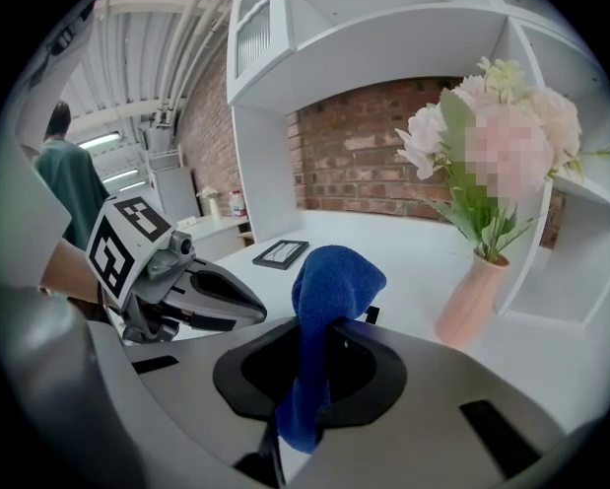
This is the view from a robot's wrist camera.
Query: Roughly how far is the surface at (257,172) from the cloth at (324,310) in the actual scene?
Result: about 20.8 inches
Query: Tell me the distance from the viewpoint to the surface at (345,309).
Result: about 3.7 inches
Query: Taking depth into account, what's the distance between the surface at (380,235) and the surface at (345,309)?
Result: about 17.0 inches
